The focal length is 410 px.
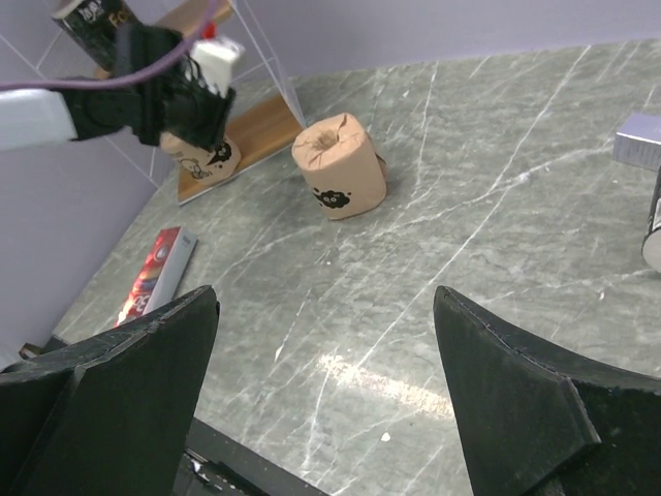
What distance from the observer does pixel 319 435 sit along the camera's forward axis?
446 millimetres

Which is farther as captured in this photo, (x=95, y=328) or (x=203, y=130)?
(x=95, y=328)

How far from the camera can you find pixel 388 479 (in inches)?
15.53

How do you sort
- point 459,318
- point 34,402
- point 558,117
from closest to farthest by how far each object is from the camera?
point 34,402, point 459,318, point 558,117

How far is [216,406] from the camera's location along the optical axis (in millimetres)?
520

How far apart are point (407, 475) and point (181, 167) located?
2.431ft

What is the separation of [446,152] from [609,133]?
0.680 ft

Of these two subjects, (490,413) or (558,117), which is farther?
(558,117)

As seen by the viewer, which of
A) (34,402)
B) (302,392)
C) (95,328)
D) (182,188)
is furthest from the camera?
(182,188)

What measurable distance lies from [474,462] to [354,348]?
391mm

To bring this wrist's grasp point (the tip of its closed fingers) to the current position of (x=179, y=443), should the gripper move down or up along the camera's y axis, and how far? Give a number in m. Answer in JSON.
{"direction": "down", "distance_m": 0.038}

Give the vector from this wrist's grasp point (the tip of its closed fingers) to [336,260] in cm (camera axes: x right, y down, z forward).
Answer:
(0.2, 0.2, 42.5)

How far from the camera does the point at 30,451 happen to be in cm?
6.3

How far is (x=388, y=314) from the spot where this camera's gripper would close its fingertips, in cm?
35.8

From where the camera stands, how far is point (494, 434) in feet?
0.295

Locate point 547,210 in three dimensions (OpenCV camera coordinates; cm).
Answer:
(25.4, -4.3, 48.8)

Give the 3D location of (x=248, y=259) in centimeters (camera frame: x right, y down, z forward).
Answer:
(-14.3, 2.2, 64.9)

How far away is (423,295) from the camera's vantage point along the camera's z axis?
0.490m

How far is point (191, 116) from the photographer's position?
0.531 metres

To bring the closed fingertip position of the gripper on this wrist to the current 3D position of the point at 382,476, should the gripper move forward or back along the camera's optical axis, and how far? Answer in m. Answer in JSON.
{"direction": "forward", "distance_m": 0.249}

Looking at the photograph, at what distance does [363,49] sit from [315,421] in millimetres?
691

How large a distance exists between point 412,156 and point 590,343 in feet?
1.182

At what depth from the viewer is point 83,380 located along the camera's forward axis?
0.237 ft

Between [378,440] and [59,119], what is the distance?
0.468 meters

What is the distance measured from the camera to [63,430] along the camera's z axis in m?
0.068

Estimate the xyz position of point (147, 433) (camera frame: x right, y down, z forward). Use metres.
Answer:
(-0.046, 0.045, 0.096)
